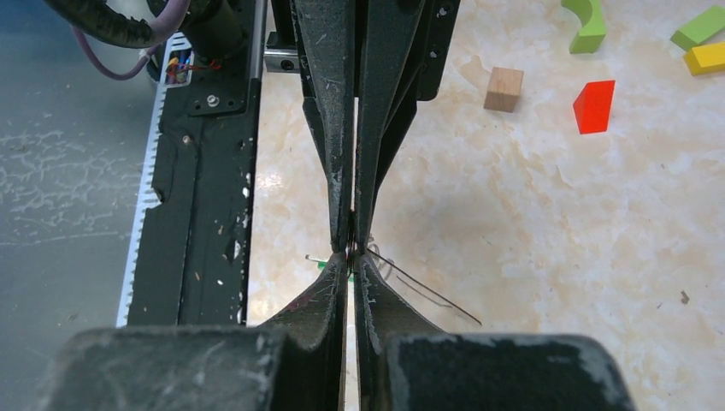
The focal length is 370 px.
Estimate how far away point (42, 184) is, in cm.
42.7
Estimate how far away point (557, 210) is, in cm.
34.1
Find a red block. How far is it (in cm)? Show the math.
Location: (592, 104)
Edges: (587, 133), (596, 81)
Size in pixels = sqrt((596 - 587)^2 + (133 - 81)^2) = 53 px
Physical size ≈ 4.8 cm
Depth = focal length * physical size / size in pixels = 370 * 4.8 / 53 = 33.5 cm
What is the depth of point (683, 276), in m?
0.31
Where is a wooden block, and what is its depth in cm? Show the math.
Location: (507, 77)
Edges: (500, 111), (507, 69)
Size in pixels = sqrt((507 - 500)^2 + (111 - 69)^2) = 43 px
Physical size ≈ 4.1 cm
Depth = focal length * physical size / size in pixels = 370 * 4.1 / 43 = 35.3 cm
